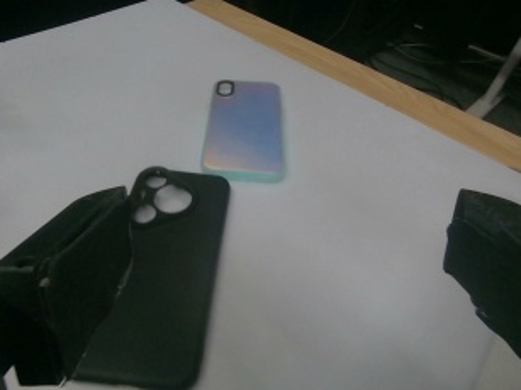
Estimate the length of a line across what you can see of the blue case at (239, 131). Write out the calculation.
Real size ≈ 7.4 cm
Edge pixels: (206, 131), (282, 131)
Size in pixels = 282 - 206 = 76 px
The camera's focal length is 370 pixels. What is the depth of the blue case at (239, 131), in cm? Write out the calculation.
Depth = focal length × real size / size in pixels = 370 × 7.4 / 76 = 36.0 cm
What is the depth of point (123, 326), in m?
0.219
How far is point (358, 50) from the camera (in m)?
1.673
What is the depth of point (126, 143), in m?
0.344
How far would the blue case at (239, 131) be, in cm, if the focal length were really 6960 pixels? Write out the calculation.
Depth = focal length × real size / size in pixels = 6960 × 7.4 / 76 = 677.7 cm
